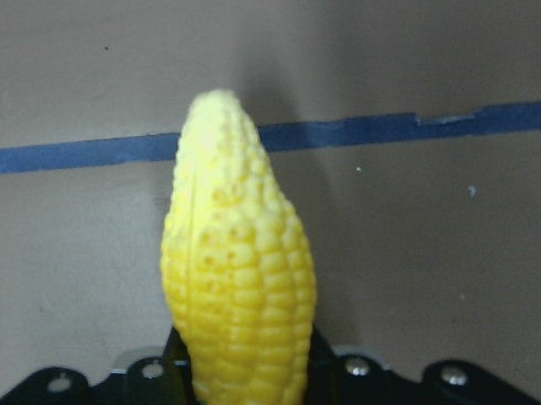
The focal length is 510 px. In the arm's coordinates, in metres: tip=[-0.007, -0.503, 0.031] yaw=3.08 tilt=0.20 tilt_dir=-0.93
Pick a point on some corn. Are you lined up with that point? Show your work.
Corn: at (240, 284)
Spot straight below the gripper: (237, 325)
Error right in the picture: about 0.003 m
Error up in the picture: about 0.020 m
Picture right, in the arm's axes = (cos(yaw), sin(yaw)) = (cos(3.08), sin(3.08)) = (-0.998, 0.062)
Picture up, in the arm's axes = (-sin(yaw), cos(yaw)) = (-0.062, -0.998)
Move = error right * picture right + error up * picture up = 0.003 * (-0.998, 0.062) + 0.020 * (-0.062, -0.998) = (-0.004, -0.020) m
Target = tip + move = (-0.007, -0.503) + (-0.004, -0.020) = (-0.011, -0.523) m
Length of the move = sqrt((-0.004)^2 + (-0.020)^2) = 0.02040 m
Lined up (within 0.02 m)? 0.02040 >= 0.02, so no
